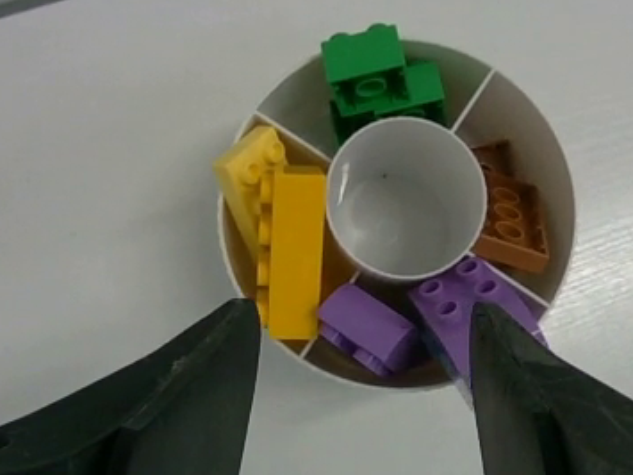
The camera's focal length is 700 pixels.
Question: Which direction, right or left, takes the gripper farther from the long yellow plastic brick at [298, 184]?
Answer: right

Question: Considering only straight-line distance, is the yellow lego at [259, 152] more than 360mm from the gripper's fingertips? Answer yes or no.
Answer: no

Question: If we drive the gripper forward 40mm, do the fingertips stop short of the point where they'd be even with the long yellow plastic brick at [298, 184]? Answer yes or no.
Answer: yes

